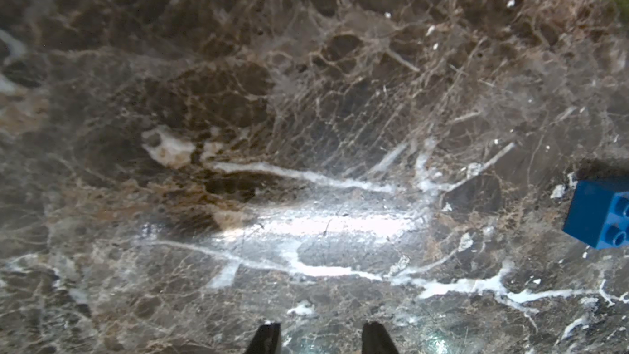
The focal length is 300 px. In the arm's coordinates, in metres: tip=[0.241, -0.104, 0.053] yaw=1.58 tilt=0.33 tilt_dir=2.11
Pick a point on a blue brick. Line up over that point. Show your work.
Blue brick: pixel (618, 209)
Spot straight below the gripper: (291, 254)
Offset right in the picture ≈ 0.172 m
Offset up in the picture ≈ 0.006 m
Picture right, in the arm's axes = (cos(yaw), sin(yaw)) = (cos(1.58), sin(1.58)) = (-0.009, 1.000)
Picture up, in the arm's axes = (-sin(yaw), cos(yaw)) = (-1.000, -0.009)
Move = offset right × picture right + offset up × picture up = 0.172 × (-0.009, 1.000) + 0.006 × (-1.000, -0.009) = (-0.008, 0.172) m
New position = tip + move = (0.241, -0.104) + (-0.008, 0.172) = (0.233, 0.068) m
Length of the move = √((-0.008)² + 0.172²) = 0.172 m
Lined up already (within 0.02 m)? 0.172 ≥ 0.02, so no
